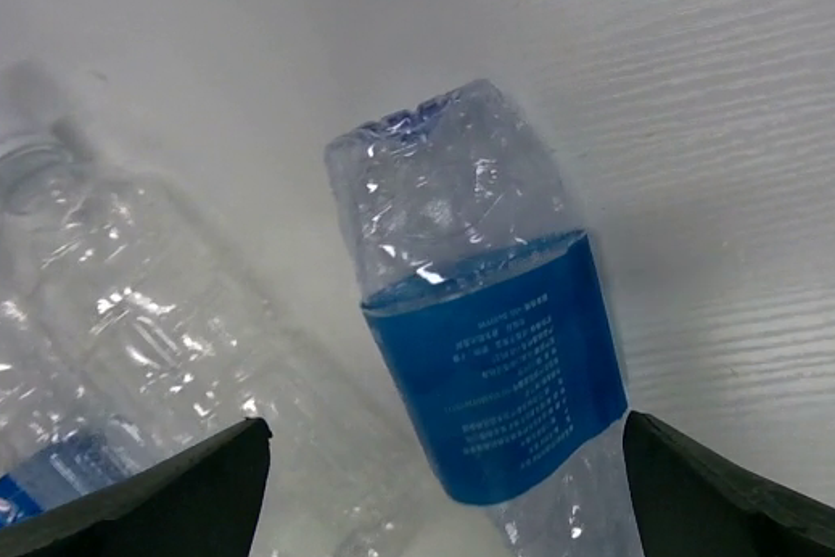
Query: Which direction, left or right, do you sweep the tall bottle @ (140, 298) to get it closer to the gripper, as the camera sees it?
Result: Right.
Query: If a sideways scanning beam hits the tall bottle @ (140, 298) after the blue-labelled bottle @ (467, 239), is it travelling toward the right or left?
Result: Left.
